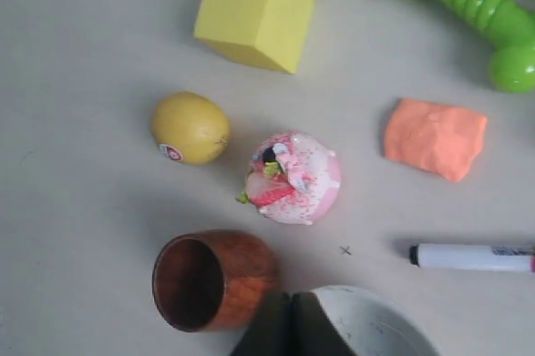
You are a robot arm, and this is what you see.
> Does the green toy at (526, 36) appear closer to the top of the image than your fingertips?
yes
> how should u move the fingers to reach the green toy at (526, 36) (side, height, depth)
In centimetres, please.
right: 14.0, up: 7.1 and forward: 17.8
